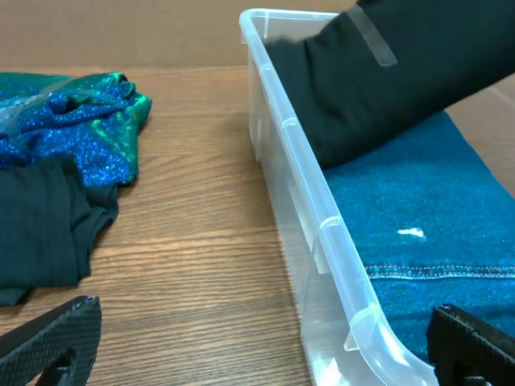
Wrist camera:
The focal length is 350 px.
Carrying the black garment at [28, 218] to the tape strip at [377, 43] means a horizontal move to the right in the frame.
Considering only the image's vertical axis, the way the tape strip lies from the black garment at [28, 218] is up.
